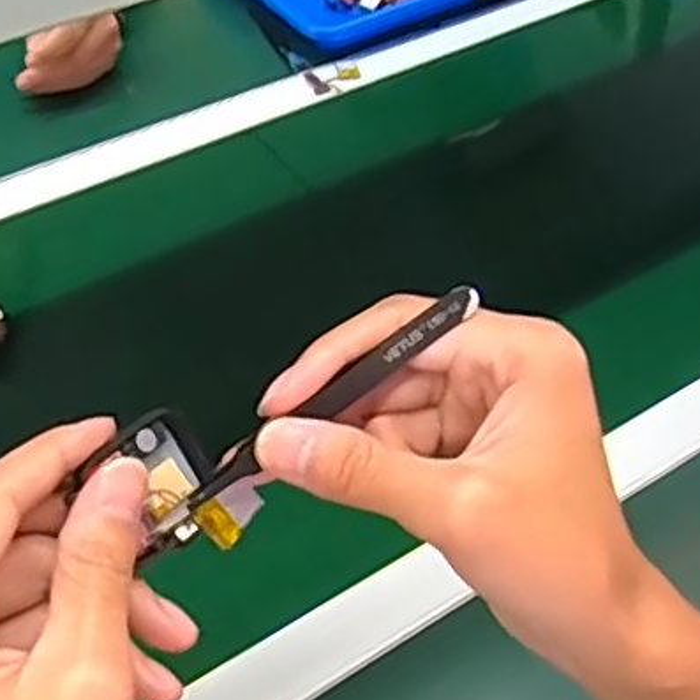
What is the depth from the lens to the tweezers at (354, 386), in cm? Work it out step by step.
Opposite edges: (192, 502), (478, 293)
Actual size across the view: about 10.6 cm
Size in the image = sqrt((478 - 192)^2 + (502 - 293)^2) = 354 px
Focal length: about 1000 px
Distance = focal length * actual size / size in the image = 1000 * 10.6 / 354 = 29.9 cm
